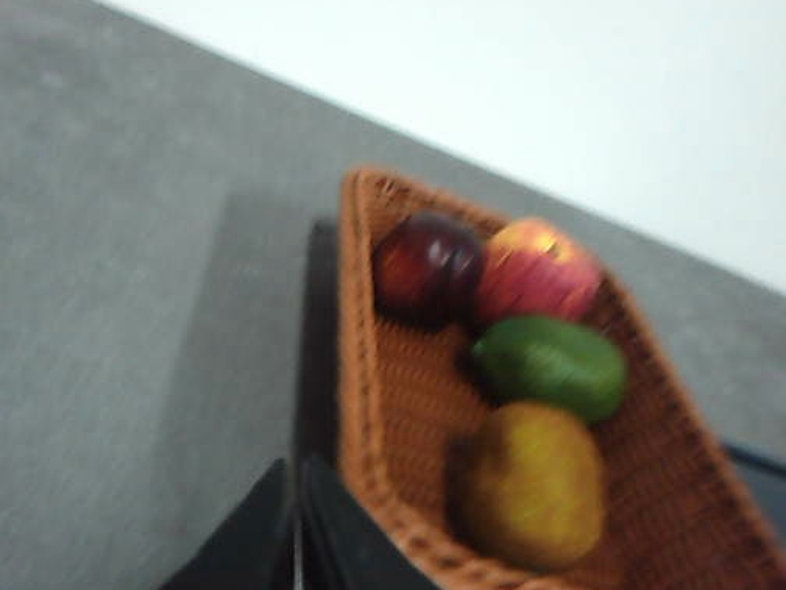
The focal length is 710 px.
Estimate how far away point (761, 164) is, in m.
0.757
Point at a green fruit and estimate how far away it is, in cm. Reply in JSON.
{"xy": [541, 358], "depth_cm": 35.7}
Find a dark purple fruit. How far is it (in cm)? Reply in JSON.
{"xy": [431, 259], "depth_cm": 37.9}
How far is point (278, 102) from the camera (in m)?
0.661
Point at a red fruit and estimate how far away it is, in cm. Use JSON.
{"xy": [538, 272], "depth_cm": 39.3}
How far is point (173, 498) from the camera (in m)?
0.267
